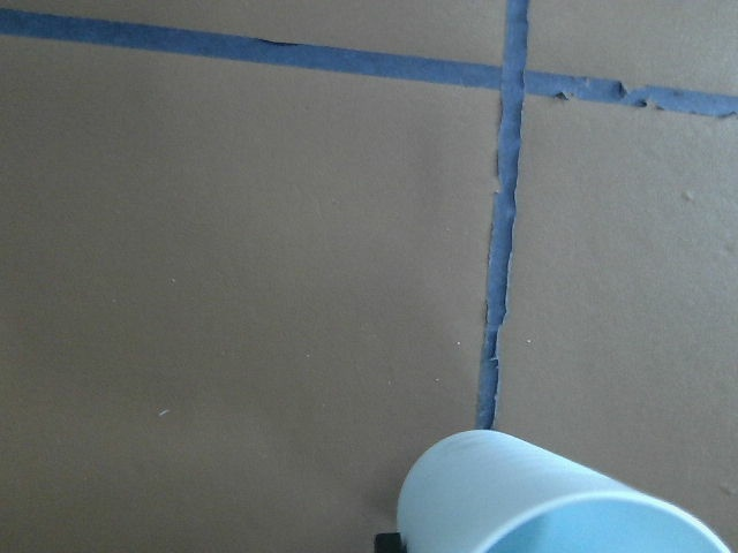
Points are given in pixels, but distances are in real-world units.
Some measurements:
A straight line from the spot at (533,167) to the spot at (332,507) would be 15.8 centimeters long.
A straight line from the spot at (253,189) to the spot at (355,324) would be 6.6 centimeters long.
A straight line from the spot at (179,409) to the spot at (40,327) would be 6.0 centimeters long.
